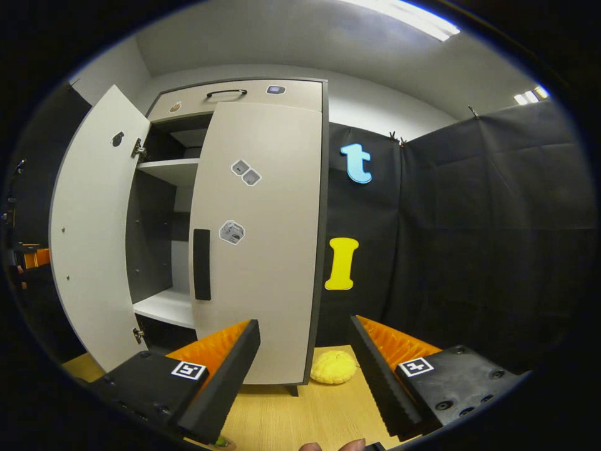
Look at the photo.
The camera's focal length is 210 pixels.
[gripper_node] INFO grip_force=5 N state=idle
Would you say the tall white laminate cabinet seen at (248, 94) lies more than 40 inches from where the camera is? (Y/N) N
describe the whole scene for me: A tall off-white cabinet with a few stickers stands with its left door open, showing mostly empty shelves. To its right, a blue letter t and a yellow letter I hang against black fabric, and a yellow object sits below on the wood-look surface. Black and orange gripper fingers with square markers reach in from the bottom, and fingertips show at the lower edge.
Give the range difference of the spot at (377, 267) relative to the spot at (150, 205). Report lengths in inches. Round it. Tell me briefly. 24 inches, approximately.
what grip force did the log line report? 5 N
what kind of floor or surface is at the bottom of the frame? Light wood-look surface
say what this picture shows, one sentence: A fisheye view past two black and orange gripper fingers toward a tall pale cabinet with one door open, next to black curtains.
